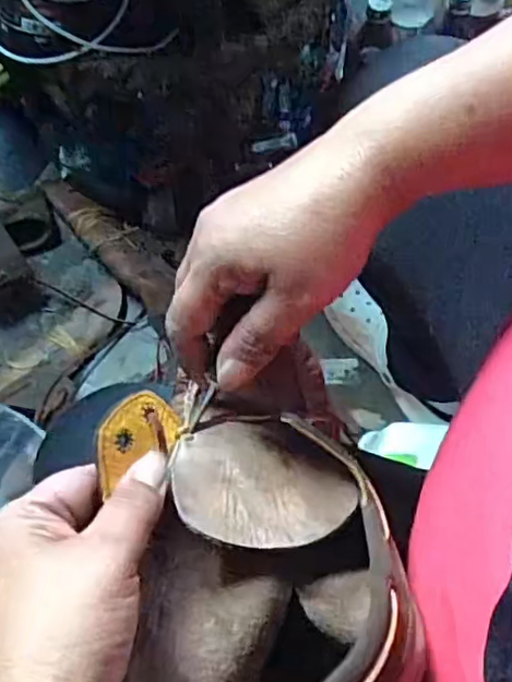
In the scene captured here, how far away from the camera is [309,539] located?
285 millimetres

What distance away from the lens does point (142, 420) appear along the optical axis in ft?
1.005

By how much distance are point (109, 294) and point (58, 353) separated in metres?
0.090

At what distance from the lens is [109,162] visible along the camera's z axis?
84.1cm

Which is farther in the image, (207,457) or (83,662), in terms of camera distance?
(207,457)

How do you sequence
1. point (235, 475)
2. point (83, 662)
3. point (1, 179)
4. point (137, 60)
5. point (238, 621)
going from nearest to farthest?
point (83, 662) < point (238, 621) < point (235, 475) < point (137, 60) < point (1, 179)

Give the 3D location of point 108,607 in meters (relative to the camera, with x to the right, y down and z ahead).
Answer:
(-0.049, 0.090, 0.235)

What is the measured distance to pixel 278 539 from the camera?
0.285 m

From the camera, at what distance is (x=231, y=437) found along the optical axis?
327 millimetres

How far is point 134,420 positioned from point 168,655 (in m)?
0.095

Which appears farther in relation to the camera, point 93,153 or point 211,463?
point 93,153

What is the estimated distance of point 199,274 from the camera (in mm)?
301

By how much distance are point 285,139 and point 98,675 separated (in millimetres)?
737

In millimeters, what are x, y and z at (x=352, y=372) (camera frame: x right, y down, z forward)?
(116, 38, 810)

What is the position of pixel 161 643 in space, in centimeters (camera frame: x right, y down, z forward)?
(-3.7, 12.0, 27.6)

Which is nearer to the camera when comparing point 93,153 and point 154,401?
point 154,401

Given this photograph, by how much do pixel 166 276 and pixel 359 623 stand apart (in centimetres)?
54.7

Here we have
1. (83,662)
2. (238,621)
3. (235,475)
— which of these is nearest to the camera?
(83,662)

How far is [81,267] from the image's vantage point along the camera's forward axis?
2.819ft

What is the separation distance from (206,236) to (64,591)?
152 millimetres

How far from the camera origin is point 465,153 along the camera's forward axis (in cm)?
27.9

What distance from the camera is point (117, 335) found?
0.848 meters

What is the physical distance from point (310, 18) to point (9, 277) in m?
0.436
